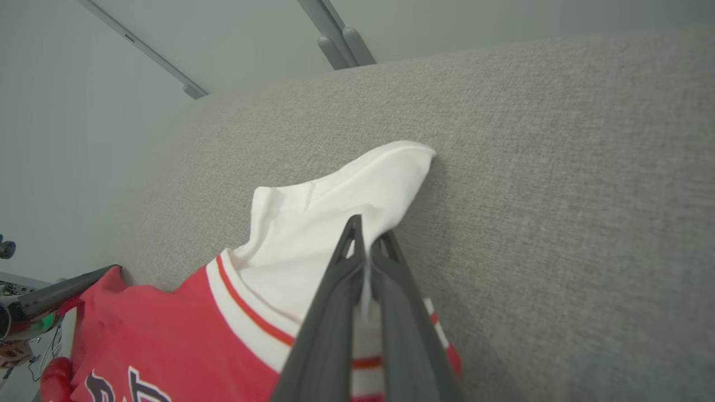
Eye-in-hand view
For point (113, 241) and point (462, 144), whose distance to the camera is larger? Point (113, 241), I'd say.
For point (194, 190) and the white sleeve located at (334, 201), whose distance to the camera is larger? Point (194, 190), I'd say.
For point (385, 119) and point (511, 100), whose distance to the camera is larger? Point (385, 119), I'd say.
